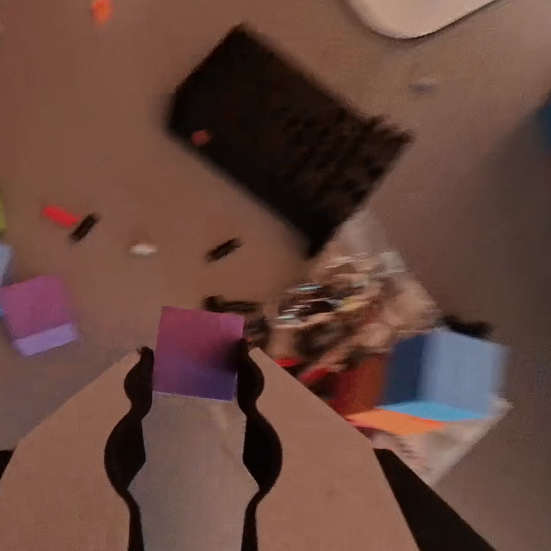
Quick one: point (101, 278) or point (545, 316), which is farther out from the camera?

Point (545, 316)

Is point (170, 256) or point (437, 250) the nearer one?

Point (170, 256)

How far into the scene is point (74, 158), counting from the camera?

Around 25.9 cm

